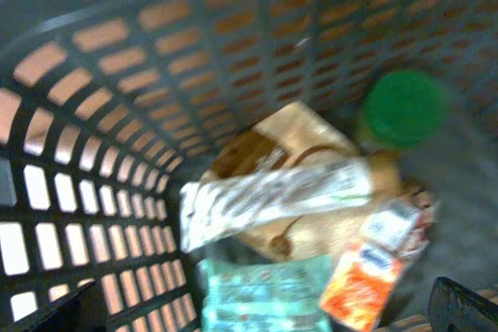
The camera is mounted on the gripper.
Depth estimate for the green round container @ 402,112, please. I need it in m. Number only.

0.300

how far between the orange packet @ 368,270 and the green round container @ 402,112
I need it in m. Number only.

0.153

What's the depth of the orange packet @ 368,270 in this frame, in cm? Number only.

31.6

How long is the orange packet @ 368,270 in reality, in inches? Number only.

3.2

